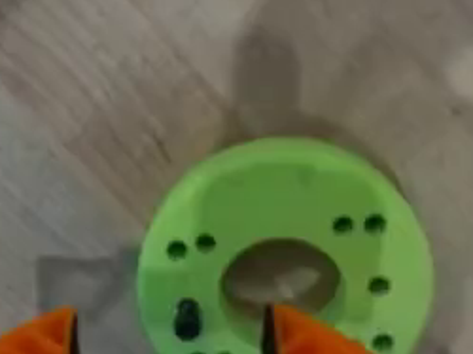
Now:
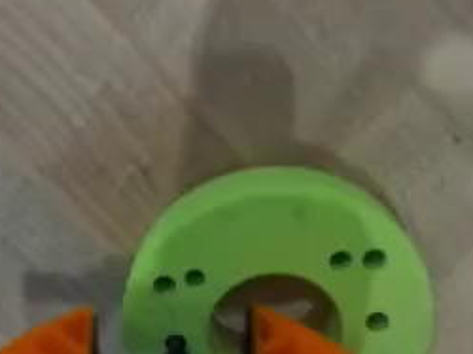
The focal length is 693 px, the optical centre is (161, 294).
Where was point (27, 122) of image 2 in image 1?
[51, 97]
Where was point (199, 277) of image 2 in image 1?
[210, 243]
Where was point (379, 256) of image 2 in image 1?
[380, 222]
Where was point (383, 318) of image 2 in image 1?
[384, 284]
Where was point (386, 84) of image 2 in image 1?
[387, 58]
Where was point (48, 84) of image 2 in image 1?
[70, 61]
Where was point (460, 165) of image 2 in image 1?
[459, 136]
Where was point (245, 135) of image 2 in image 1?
[253, 108]
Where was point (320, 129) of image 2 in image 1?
[325, 102]
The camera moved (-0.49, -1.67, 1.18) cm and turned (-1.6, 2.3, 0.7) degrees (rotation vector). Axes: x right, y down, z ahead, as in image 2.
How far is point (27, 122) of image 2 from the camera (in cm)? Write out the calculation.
Match in image 1: (51, 97)
Lens distortion: small
Without the rotation = (51, 97) rotated by (1.6, -2.3, -0.7) degrees = (19, 76)
Parallax in y = 76 - 122 = -46 px
Pixels from centre = 76 - 294 = -218 px
Depth = (focal length * move down - pixels from centre * move ahead) / parallax = (693 * (-1.67) - (-218) * 1.18) / (-46) = (-1157.31 - (-257.24)) / (-46) = -900.07 / (-46) = 19.6 cm
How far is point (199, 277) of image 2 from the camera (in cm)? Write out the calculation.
Match in image 1: (210, 243)
Lens distortion: small
Without the rotation = (210, 243) rotated by (1.6, -2.3, -0.7) degrees = (181, 223)
Parallax in y = 223 - 277 = -54 px
Pixels from centre = 223 - 294 = -71 px
Depth = (focal length * move down - pixels from centre * move ahead) / parallax = (693 * (-1.67) - (-71) * 1.18) / (-54) = (-1157.31 - (-83.78)) / (-54) = -1073.53 / (-54) = 19.9 cm
